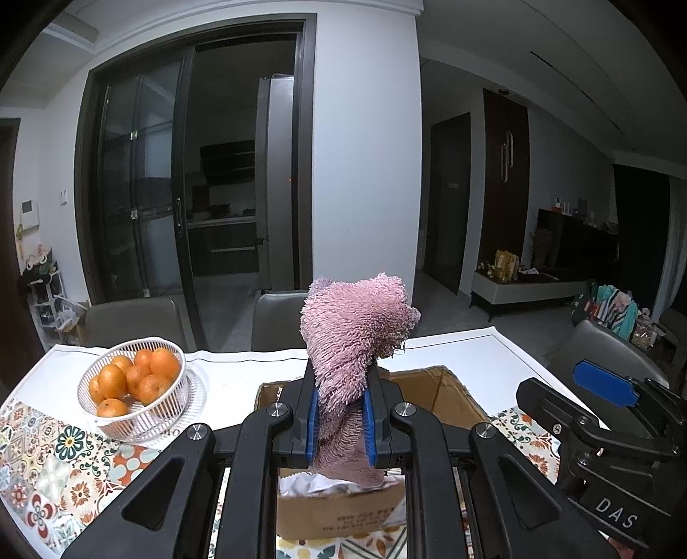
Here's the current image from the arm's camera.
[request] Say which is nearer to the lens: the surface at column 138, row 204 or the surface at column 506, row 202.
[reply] the surface at column 138, row 204
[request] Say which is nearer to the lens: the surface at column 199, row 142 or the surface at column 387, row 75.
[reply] the surface at column 387, row 75
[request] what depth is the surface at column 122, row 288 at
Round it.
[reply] roughly 1.3 metres
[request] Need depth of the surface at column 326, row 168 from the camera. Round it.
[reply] roughly 1.2 metres
